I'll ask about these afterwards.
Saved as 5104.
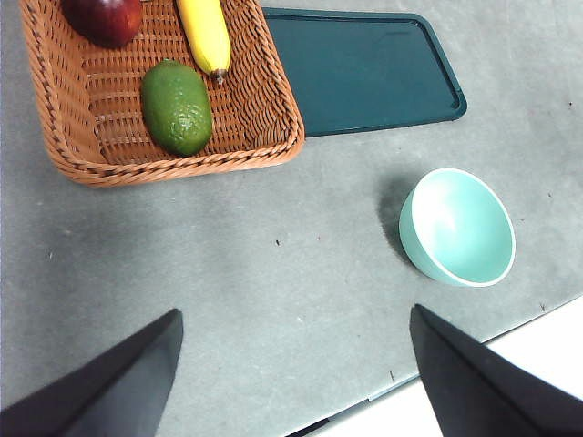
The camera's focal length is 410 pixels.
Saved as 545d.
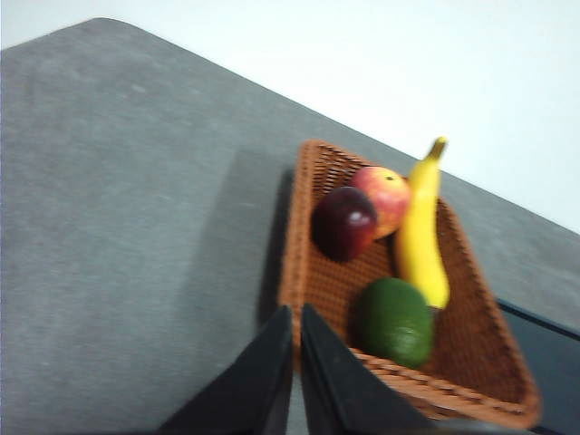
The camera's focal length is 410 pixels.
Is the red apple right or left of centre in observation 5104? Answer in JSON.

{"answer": "left"}

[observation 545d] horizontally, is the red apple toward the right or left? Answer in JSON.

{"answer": "right"}

